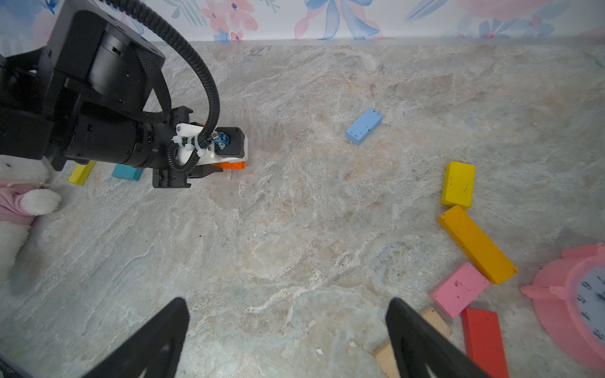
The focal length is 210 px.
To get to the light-blue brick at (370, 118), must the yellow wooden block at (494, 265) move right or left in the picture?
=> Left.
From the camera's perspective, does the hand sit right or left of the pink brick at (458, 289)?
=> Left.
in the picture, is the yellow wooden block at (494, 265) down or up relative to the light-blue brick at (370, 118)?
=> Down.
which way does the light-blue brick at (370, 118) move in the image to get to the pink brick at (458, 289), up or down?
=> Down.
